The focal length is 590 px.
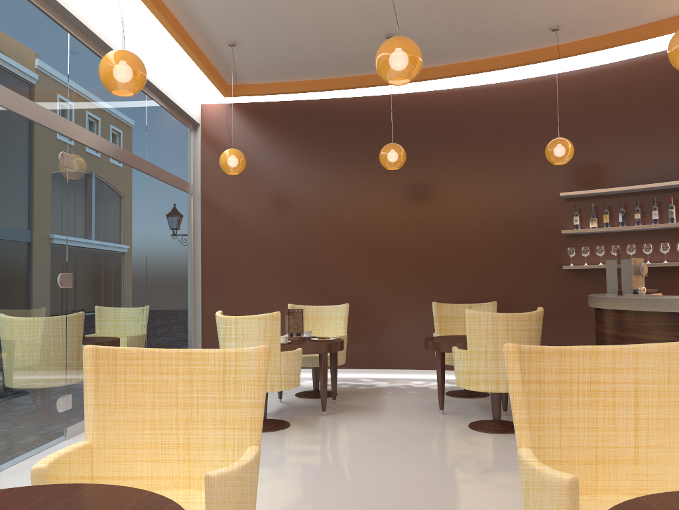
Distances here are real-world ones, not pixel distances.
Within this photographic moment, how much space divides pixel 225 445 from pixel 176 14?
16.7 feet

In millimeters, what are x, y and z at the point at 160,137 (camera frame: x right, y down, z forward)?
(-2128, -1396, 6976)

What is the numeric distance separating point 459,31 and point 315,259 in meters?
3.39

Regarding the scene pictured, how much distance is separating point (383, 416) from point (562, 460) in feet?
11.4

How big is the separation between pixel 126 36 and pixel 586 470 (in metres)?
5.68

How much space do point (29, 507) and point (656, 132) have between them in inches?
277

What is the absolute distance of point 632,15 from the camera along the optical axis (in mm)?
6175

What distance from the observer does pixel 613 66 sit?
22.8ft

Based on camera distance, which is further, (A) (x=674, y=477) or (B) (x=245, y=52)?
(B) (x=245, y=52)

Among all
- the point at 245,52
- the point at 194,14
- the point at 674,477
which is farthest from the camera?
the point at 245,52

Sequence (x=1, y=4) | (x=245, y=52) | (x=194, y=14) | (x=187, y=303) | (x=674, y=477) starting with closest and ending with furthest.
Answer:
(x=674, y=477) → (x=1, y=4) → (x=194, y=14) → (x=245, y=52) → (x=187, y=303)

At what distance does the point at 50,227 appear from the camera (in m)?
4.64

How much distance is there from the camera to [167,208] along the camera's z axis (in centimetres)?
717

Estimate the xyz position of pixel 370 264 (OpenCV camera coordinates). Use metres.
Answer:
(0.42, 0.13, 7.92)

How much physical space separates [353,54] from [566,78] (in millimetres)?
2643

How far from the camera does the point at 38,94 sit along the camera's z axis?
4.52 metres

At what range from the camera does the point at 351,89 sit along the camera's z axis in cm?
802

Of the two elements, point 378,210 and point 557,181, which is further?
point 378,210

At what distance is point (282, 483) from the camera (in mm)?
3660

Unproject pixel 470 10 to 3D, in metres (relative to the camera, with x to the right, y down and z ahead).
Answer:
(1.34, -2.49, 6.00)

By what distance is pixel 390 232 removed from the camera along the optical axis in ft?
25.9

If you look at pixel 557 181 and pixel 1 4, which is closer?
pixel 1 4

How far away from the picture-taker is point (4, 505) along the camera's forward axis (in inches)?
59.2
